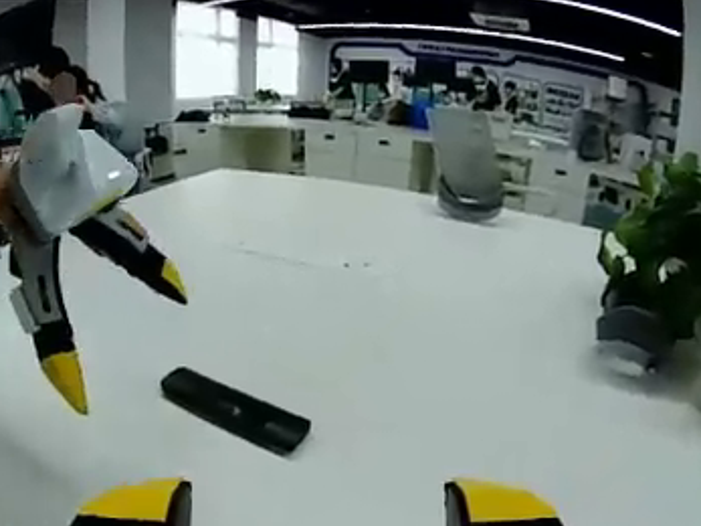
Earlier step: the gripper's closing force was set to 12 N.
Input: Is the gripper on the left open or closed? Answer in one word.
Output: Open
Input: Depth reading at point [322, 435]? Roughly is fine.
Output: Roughly 343mm.
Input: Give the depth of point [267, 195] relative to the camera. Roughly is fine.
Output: Its depth is about 1078mm.
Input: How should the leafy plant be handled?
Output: Gently, by its base
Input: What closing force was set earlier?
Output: The closing force was set to 12 N.
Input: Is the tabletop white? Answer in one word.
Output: Yes
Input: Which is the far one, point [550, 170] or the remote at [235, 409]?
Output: That's point [550, 170].
